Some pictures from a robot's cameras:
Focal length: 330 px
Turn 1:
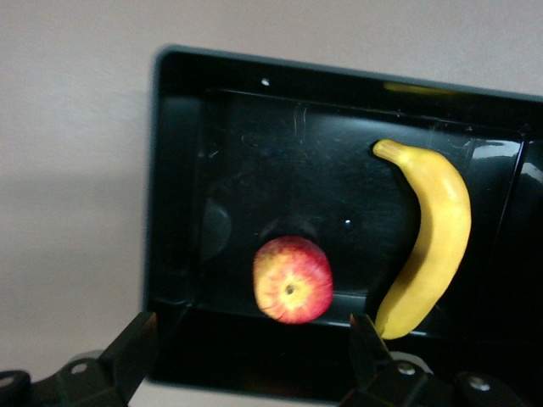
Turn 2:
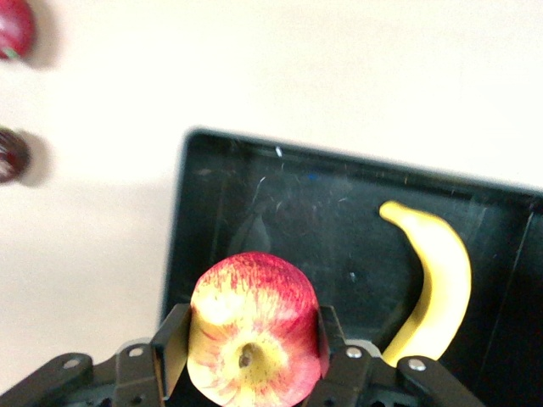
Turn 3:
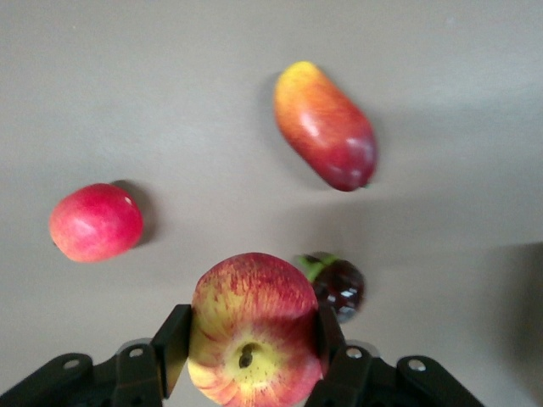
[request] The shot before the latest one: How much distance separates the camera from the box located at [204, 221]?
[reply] about 316 mm
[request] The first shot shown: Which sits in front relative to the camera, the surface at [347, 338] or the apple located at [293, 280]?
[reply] the apple located at [293, 280]
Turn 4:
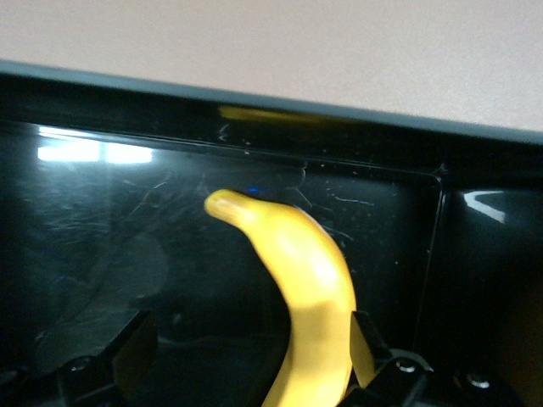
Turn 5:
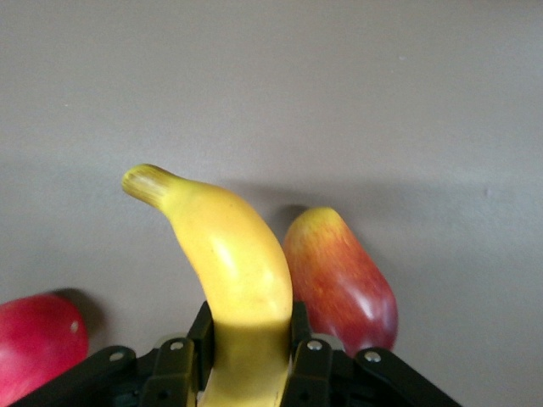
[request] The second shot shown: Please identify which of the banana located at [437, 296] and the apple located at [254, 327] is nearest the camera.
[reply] the apple
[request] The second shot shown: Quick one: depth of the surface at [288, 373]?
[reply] about 145 mm
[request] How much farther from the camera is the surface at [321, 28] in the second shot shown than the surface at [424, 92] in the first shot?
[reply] 92 mm
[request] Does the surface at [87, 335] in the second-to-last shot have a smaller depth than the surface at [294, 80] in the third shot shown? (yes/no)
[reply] yes
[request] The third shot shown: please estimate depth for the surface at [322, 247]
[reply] about 348 mm
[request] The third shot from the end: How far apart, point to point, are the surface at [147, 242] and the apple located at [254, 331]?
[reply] about 256 mm
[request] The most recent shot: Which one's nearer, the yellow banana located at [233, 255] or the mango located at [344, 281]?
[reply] the yellow banana
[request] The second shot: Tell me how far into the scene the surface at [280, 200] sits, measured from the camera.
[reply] about 338 mm
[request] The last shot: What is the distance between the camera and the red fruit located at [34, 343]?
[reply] about 219 mm
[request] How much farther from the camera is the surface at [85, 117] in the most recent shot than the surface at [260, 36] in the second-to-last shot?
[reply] 82 mm
